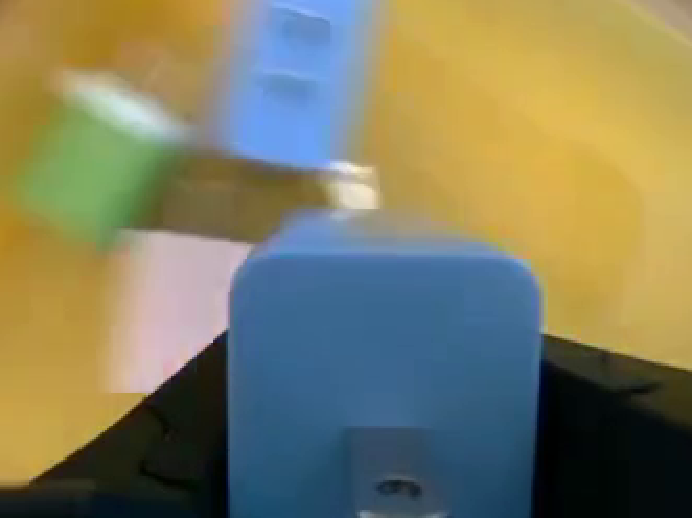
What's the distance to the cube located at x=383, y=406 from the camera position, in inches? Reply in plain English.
The cube located at x=383, y=406 lies at roughly 2.6 in from the camera.

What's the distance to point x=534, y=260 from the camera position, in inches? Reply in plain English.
Point x=534, y=260 lies at roughly 8.7 in from the camera.

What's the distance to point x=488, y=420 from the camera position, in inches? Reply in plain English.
Point x=488, y=420 lies at roughly 2.7 in from the camera.

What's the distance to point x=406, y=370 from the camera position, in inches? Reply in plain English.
Point x=406, y=370 lies at roughly 2.6 in from the camera.

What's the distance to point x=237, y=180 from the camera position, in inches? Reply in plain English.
Point x=237, y=180 lies at roughly 8.1 in from the camera.

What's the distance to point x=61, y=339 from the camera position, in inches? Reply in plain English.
Point x=61, y=339 lies at roughly 7.9 in from the camera.

